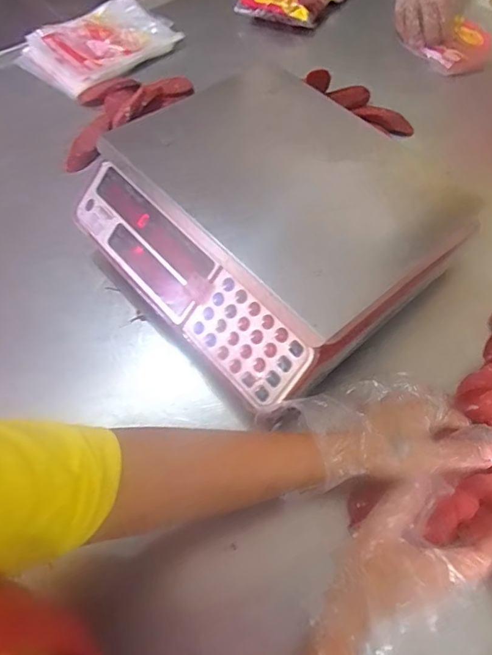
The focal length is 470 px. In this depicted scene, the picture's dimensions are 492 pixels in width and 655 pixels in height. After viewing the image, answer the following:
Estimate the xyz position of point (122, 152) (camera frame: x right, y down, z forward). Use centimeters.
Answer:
(-12.9, -19.6, 53.6)

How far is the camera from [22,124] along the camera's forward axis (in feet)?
2.501

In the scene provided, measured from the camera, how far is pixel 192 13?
0.883m

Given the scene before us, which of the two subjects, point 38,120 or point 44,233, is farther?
point 38,120

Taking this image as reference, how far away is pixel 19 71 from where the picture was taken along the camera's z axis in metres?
0.844

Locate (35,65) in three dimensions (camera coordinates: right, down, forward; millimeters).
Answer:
(-339, -442, 830)

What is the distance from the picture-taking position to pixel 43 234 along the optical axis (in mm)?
659

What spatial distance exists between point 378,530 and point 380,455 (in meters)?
0.055

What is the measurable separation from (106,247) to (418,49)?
0.662 m

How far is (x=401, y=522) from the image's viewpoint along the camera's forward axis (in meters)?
0.337

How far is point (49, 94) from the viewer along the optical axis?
78.2 centimetres

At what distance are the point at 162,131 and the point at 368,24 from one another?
0.566 m

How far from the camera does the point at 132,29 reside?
84.8 centimetres

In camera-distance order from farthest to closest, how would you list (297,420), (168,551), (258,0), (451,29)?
(258,0), (451,29), (168,551), (297,420)

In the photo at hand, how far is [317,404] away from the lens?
1.227 feet

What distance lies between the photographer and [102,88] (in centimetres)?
78.2

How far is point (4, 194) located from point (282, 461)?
57.6 centimetres

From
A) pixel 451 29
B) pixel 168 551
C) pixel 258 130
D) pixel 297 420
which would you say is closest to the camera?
pixel 297 420

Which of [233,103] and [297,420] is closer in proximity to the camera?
[297,420]

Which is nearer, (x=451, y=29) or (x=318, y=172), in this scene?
(x=318, y=172)

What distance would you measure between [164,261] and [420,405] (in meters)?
0.297

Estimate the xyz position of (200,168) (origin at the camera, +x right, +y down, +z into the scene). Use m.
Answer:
(-0.044, -0.178, 0.526)

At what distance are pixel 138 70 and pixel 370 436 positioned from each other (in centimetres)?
74.5
